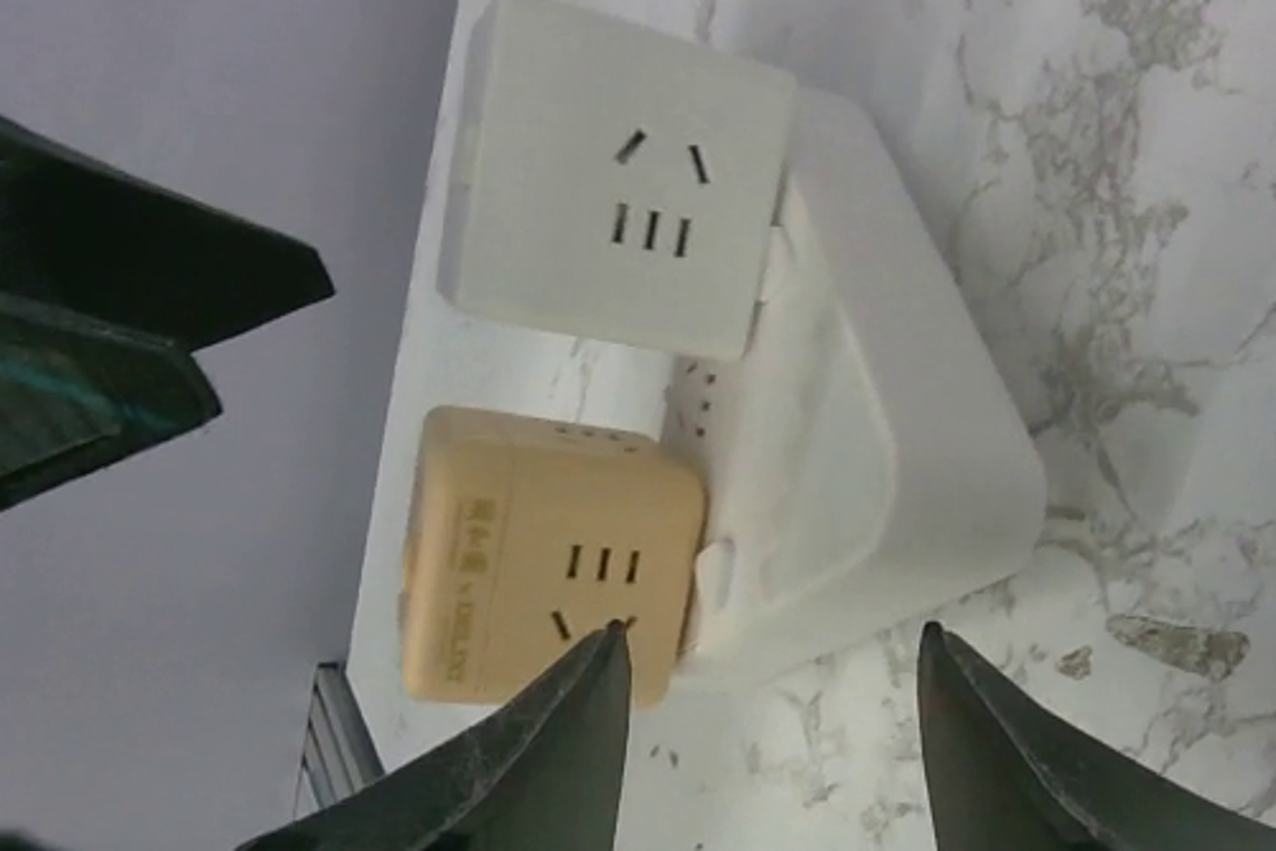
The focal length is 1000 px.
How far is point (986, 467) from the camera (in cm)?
16.2
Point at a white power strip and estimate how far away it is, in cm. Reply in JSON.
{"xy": [867, 459], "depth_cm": 16.4}
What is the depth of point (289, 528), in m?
0.607
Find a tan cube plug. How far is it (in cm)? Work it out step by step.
Position in the image: (553, 531)
Edges: (405, 547), (687, 589)
Apparent span = sqrt((687 - 405)^2 + (589 - 547)^2) = 285 px
True span ≈ 5.9 cm
Distance from the camera = focal length * true span / apparent span = 1000 * 5.9 / 285 = 20.7 cm
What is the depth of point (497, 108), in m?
0.176
